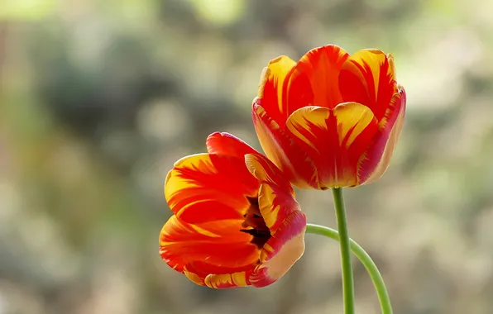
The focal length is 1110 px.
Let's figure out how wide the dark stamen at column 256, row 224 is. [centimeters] 1.3 cm
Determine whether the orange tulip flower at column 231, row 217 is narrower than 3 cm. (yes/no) no
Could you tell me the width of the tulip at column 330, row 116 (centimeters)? 6.9 cm
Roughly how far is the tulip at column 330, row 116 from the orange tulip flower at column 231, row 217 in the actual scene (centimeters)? 7.7 cm
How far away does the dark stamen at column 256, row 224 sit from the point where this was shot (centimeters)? 53.3 cm
